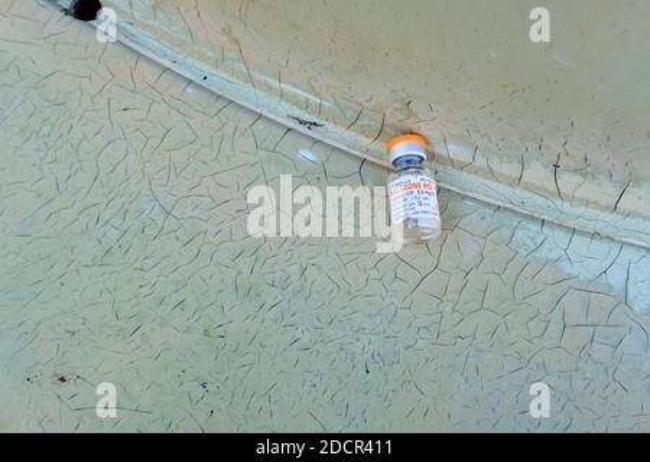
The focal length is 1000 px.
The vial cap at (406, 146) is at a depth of 337 millimeters.
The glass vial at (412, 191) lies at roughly 330 millimeters from the camera.
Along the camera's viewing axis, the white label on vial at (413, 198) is 329 millimeters out.
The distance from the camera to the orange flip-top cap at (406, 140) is 338 millimeters.
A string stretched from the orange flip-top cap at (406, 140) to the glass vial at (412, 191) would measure 19 millimeters.
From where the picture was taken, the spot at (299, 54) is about 347 millimeters away.
